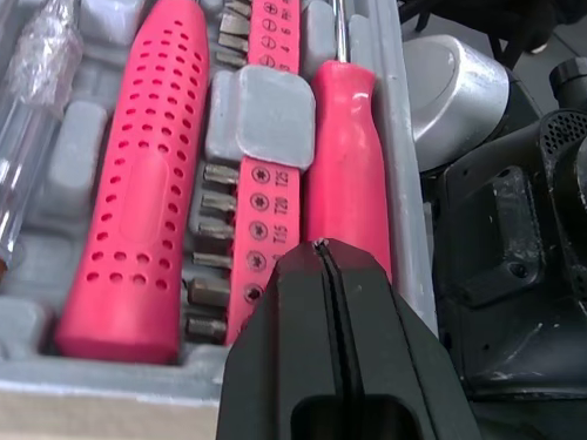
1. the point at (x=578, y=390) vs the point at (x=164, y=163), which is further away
For the point at (x=578, y=390) versus the point at (x=164, y=163), the deeper object is the point at (x=578, y=390).
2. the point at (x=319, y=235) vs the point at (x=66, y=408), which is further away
For the point at (x=319, y=235) versus the point at (x=66, y=408), the deeper object is the point at (x=319, y=235).
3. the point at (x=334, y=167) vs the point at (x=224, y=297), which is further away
For the point at (x=334, y=167) versus the point at (x=224, y=297), the deeper object is the point at (x=334, y=167).
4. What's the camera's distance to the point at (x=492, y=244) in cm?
The range from the camera to the point at (x=492, y=244) is 20.4 cm.
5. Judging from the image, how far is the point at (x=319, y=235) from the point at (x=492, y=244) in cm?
The real-world distance between the point at (x=319, y=235) and the point at (x=492, y=244) is approximately 12.4 cm.
